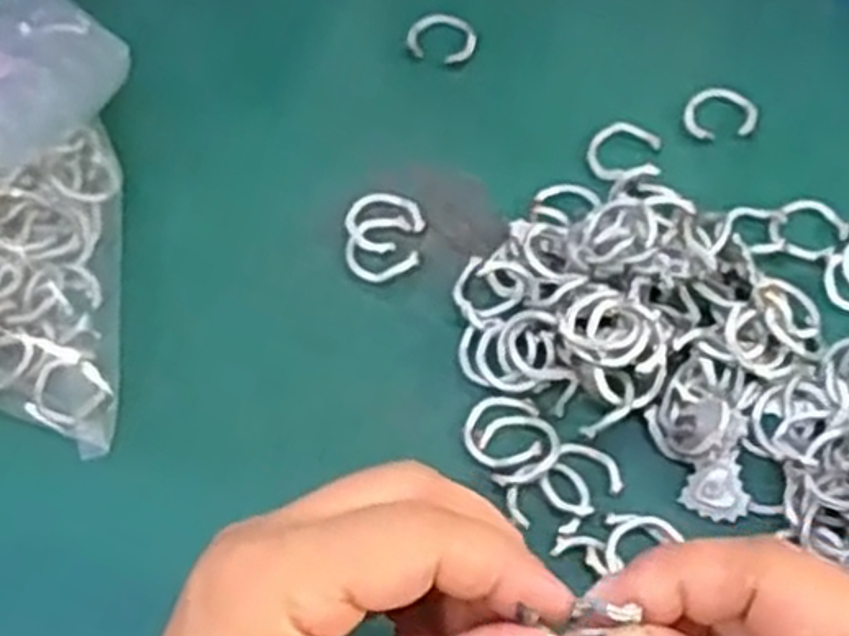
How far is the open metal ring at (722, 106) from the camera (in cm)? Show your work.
Edges: (681, 114), (759, 114)
True span ≈ 2.9 cm
Span in pixels = 759 - 681 = 78 px
Focal length ≈ 1120 px
Depth = focal length * true span / span in pixels = 1120 * 2.9 / 78 = 41.6 cm
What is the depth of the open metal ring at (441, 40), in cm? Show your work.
Edges: (402, 41), (479, 42)
True span ≈ 3.0 cm
Span in pixels = sqrt((479 - 402)^2 + (42 - 41)^2) = 77 px
Depth = focal length * true span / span in pixels = 1120 * 3.0 / 77 = 43.6 cm
